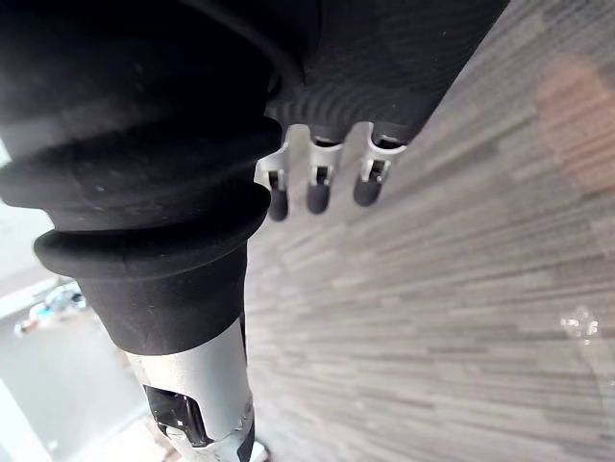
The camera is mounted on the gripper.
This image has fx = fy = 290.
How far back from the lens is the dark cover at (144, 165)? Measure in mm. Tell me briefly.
The dark cover at (144, 165) sits 52 mm from the camera.
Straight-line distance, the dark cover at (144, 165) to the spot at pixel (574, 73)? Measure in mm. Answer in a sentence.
As the crow flies, the dark cover at (144, 165) to the spot at pixel (574, 73) is 658 mm.
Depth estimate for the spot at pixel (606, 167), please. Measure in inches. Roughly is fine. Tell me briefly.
The spot at pixel (606, 167) sits 18 in from the camera.
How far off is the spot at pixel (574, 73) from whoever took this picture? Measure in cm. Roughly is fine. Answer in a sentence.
In this image, the depth of the spot at pixel (574, 73) is roughly 45 cm.
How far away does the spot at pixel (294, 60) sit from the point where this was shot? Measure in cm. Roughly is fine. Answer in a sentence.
From where the picture was taken, the spot at pixel (294, 60) is about 7 cm away.
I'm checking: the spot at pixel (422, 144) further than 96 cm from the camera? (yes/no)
No.
